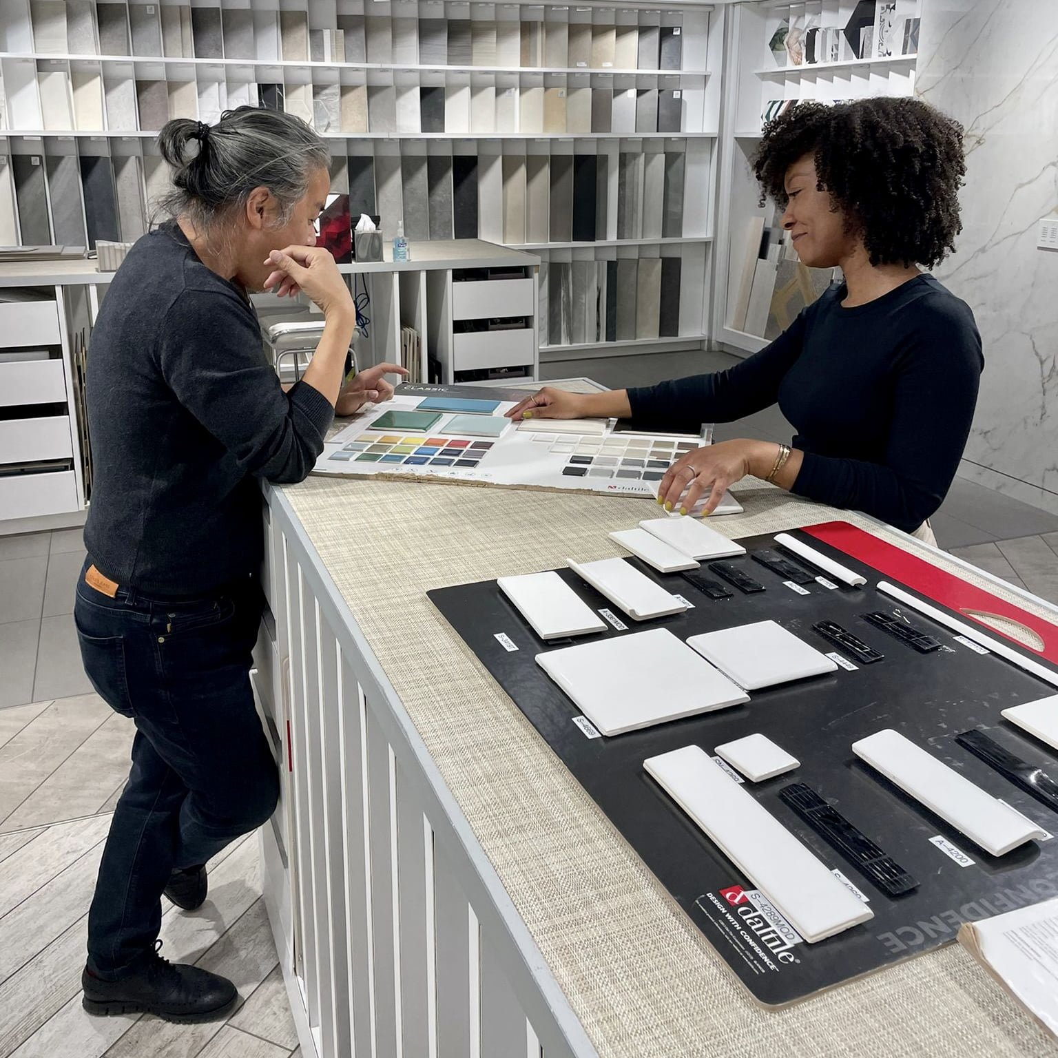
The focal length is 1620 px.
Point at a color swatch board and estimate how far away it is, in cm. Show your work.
Position in the image: (508, 456)
Opposite edges: (327, 443), (730, 494)
Span in pixels = sqrt((730 - 327)**2 + (494 - 443)**2) = 406 px
Real span ~ 67.1 cm
Depth = focal length * real span / span in pixels = 1620 * 67.1 / 406 = 267.7 cm
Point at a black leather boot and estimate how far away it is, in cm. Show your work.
Position in the image: (161, 992)
Opposite edges: (83, 987), (237, 994)
Span in pixels = sqrt((237 - 83)**2 + (994 - 987)**2) = 154 px
Real span ~ 26.5 cm
Depth = focal length * real span / span in pixels = 1620 * 26.5 / 154 = 278.8 cm
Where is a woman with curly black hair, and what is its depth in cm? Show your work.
Position in the image: (850, 339)
Opposite edges: (783, 488), (923, 104)
Span in pixels = sqrt((923 - 783)**2 + (488 - 104)**2) = 409 px
Real span ~ 65.9 cm
Depth = focal length * real span / span in pixels = 1620 * 65.9 / 409 = 261.0 cm
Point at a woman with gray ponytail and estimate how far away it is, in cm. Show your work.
Position in the image: (195, 519)
Opposite edges: (144, 1008), (246, 107)
Span in pixels = sqrt((246 - 144)**2 + (1008 - 107)**2) = 907 px
Real span ~ 140.7 cm
Depth = focal length * real span / span in pixels = 1620 * 140.7 / 907 = 251.3 cm
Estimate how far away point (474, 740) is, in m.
1.88
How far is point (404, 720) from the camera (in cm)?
191.3
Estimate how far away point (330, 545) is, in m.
2.32
